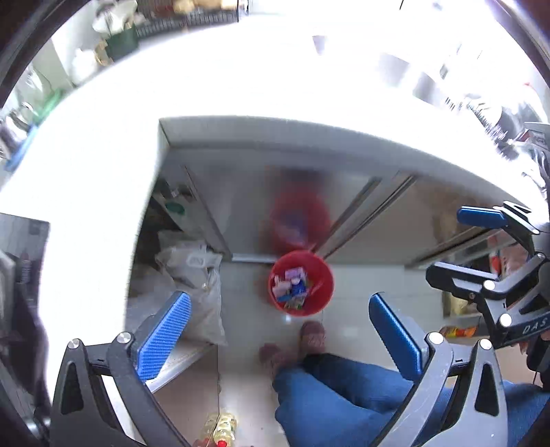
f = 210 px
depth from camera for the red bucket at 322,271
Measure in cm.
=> approx. 67.3 cm
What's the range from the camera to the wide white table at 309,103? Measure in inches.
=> approx. 7.4 in
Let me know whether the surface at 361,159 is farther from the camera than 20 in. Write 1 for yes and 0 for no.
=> 0
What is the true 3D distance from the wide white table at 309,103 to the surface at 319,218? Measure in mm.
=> approx. 282 mm
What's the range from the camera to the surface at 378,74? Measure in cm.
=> approx. 44.5 cm
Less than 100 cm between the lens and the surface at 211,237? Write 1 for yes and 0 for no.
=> 1
